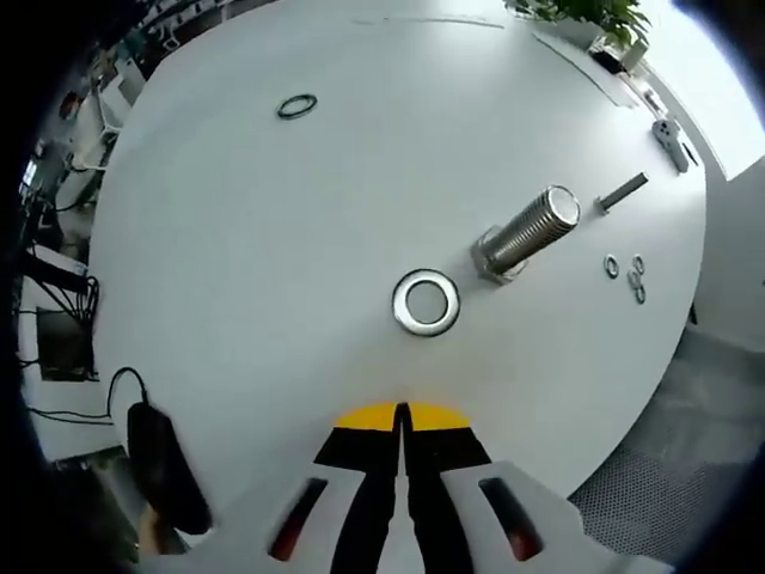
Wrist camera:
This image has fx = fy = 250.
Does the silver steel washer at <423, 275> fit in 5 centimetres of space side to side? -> Yes.
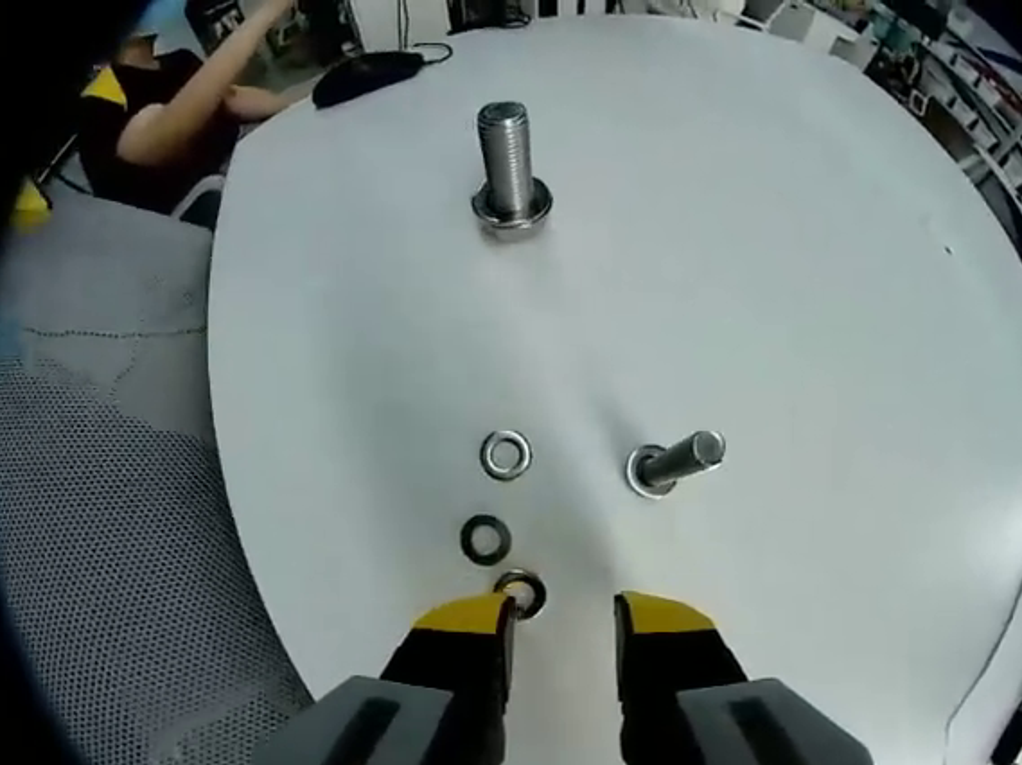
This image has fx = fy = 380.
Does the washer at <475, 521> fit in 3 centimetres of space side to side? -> Yes.
